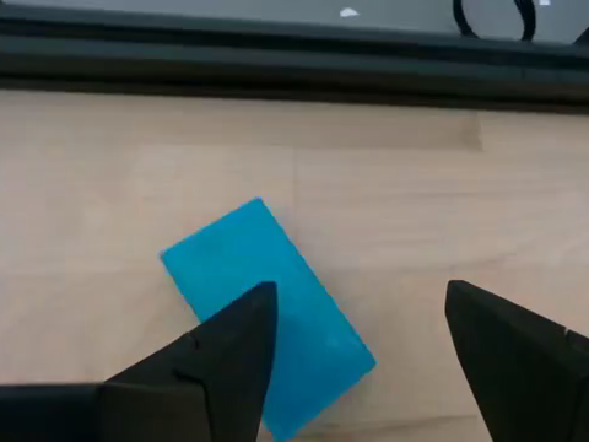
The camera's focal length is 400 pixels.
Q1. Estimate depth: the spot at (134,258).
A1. Looking through the camera, the spot at (134,258) is about 15 cm away.

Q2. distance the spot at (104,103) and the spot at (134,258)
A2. The 3D distance between the spot at (104,103) and the spot at (134,258) comes to 7 cm.

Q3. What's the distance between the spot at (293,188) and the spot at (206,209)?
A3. The direct distance between the spot at (293,188) and the spot at (206,209) works out to 4 cm.

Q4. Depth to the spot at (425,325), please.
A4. The depth of the spot at (425,325) is 15 cm.

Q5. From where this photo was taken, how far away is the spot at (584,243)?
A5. The spot at (584,243) is at a depth of 16 cm.

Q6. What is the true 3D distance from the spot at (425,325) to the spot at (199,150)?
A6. Measured in 3D, the distance from the spot at (425,325) to the spot at (199,150) is 11 cm.

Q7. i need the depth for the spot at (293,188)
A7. From the viewpoint of this photo, the spot at (293,188) is 16 cm away.

